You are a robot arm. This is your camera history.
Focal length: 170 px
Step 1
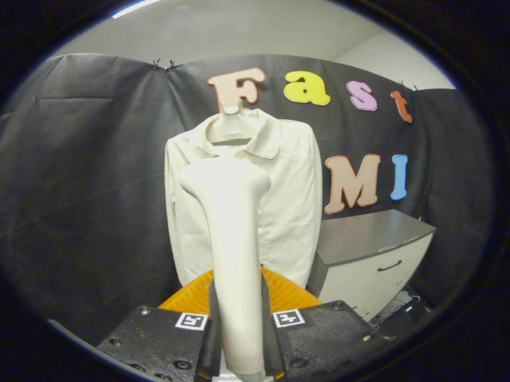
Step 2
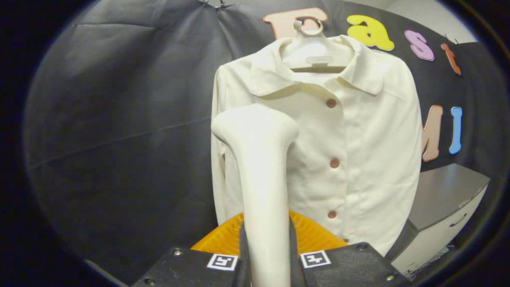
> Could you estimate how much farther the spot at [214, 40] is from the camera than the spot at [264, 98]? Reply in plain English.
About 279mm.
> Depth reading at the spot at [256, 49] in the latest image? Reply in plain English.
That's 585mm.
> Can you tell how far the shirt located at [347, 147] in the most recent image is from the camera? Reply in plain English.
Looks like 234mm.
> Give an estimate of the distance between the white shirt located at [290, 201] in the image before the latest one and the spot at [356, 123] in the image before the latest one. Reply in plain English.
About 691mm apart.
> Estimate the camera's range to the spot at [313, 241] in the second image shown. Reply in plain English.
The camera is 80mm from the spot at [313, 241] in the second image shown.
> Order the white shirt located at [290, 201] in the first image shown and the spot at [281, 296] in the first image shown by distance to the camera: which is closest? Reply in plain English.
The spot at [281, 296] in the first image shown, by the look of it.
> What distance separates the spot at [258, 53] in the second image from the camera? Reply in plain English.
It's 282mm away.
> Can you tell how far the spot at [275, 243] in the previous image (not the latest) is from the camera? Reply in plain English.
Depth: 424mm.
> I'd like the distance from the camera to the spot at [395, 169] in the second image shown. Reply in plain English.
Maybe 205mm.
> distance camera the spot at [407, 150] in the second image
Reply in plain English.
Looks like 196mm.
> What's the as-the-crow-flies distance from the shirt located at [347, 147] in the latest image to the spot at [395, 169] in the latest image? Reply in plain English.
Best guess: 104mm.
